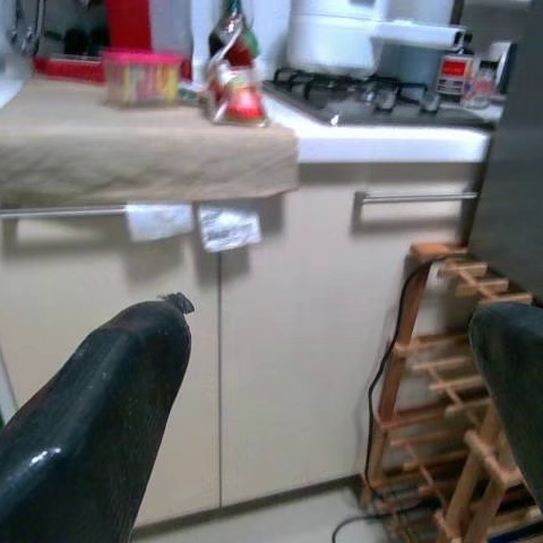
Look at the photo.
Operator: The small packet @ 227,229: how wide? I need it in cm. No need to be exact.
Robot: 5 centimeters
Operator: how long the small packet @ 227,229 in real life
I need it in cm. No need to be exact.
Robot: 8 centimeters
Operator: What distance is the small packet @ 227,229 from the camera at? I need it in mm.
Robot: 577 millimeters
